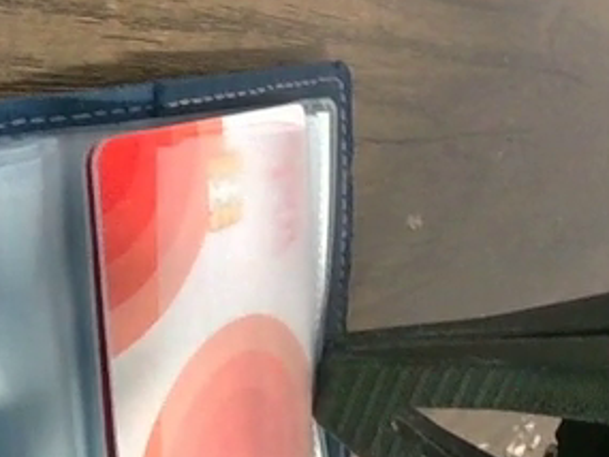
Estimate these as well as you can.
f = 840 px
In camera coordinates, pixel 328,411 has a depth of 157 mm.
The estimated depth of pixel 9,332 from the camera is 94 mm.
In the real scene, pixel 328,411 and pixel 9,332 are separated by 77 mm, point to point.
The photo places pixel 174,101 at a depth of 126 mm.
In camera coordinates, pixel 366,131 has a depth of 186 mm.
From the camera, pixel 456,54 is more distant than pixel 533,332 by 63 mm.
The estimated distance from pixel 441,197 to pixel 456,54 is 38 mm.
The distance from pixel 366,131 to pixel 174,101 is 68 mm.
